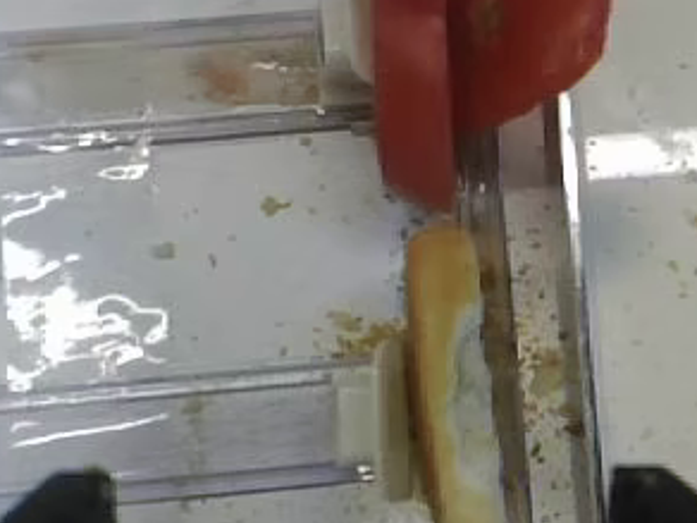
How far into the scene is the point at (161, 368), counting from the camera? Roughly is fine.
33 centimeters
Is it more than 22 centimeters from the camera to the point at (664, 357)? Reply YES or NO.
YES
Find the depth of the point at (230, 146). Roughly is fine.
34 centimeters
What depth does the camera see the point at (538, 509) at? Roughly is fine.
33 centimeters
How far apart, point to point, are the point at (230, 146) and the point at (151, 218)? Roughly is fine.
3 centimeters
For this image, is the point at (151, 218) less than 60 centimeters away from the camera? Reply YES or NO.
YES
